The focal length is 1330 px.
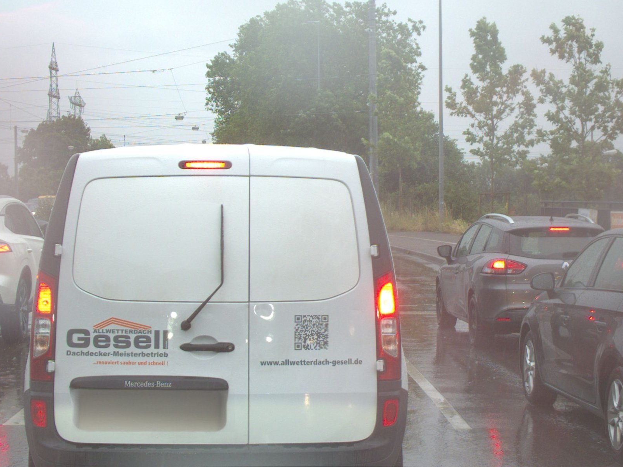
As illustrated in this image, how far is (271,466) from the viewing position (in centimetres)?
571

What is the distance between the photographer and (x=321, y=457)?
579 cm

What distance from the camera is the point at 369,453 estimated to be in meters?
5.78

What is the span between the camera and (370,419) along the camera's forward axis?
5828mm

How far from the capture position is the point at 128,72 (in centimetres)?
575

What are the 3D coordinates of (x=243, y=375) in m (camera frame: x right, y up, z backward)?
(-0.29, -0.61, -5.76)

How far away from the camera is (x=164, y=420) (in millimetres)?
5737

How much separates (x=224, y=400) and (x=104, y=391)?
513 millimetres

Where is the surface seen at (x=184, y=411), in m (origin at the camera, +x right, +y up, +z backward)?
(-0.54, -0.76, -5.72)

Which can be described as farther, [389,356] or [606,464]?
[606,464]

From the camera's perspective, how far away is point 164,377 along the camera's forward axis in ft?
18.8

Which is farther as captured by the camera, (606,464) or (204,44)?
(606,464)

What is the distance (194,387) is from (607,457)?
2.90m

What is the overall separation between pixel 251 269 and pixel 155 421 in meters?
0.76

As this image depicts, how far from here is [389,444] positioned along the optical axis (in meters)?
5.79

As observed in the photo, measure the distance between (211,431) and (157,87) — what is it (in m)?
1.50

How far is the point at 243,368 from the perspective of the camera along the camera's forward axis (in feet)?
18.8

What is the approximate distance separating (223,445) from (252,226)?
3.10 feet

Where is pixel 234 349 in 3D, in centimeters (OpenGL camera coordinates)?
(-33, -50, -576)

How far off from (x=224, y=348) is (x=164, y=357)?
0.26 meters
